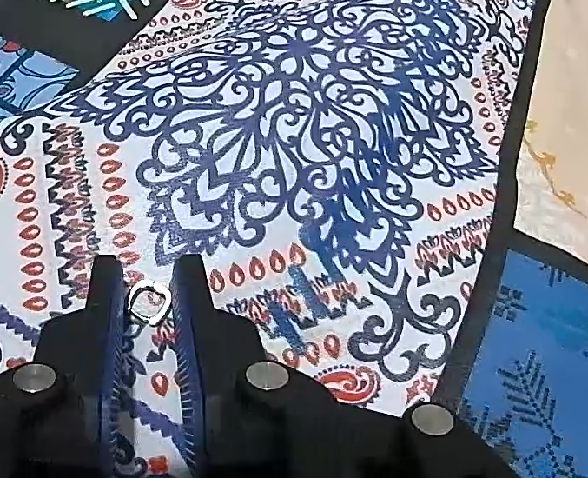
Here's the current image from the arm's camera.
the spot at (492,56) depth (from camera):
178 millimetres
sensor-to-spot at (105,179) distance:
132 millimetres
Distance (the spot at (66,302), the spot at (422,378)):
85 millimetres
